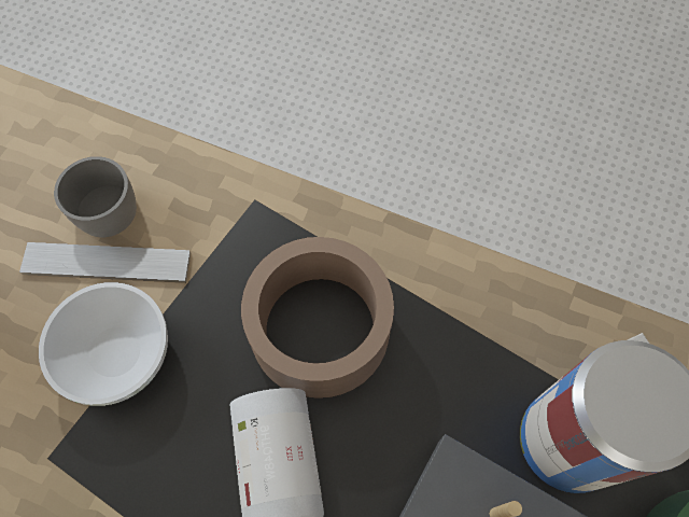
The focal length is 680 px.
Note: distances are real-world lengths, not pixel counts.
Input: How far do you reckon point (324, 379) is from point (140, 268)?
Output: 17 cm.
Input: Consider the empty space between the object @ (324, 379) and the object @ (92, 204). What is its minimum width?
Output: 11 cm.
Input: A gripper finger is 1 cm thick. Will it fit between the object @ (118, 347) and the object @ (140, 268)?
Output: Yep.
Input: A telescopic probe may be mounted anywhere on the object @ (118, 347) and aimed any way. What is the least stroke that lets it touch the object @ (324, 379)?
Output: 5 cm.
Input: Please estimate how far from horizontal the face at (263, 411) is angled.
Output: 5°.
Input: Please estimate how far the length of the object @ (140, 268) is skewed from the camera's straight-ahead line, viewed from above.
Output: 87°.
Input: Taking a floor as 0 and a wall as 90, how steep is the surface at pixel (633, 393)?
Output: 0°.
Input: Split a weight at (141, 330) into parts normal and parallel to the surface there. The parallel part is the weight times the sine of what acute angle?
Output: 27°.
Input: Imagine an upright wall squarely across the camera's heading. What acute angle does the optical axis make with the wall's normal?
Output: 66°.
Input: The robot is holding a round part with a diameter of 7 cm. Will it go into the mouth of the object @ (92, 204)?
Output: Nope.
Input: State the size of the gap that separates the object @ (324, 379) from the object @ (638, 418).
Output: 10 cm.
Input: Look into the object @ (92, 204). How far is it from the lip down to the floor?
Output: 3 cm.
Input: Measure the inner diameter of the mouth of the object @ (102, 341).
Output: 8 cm.
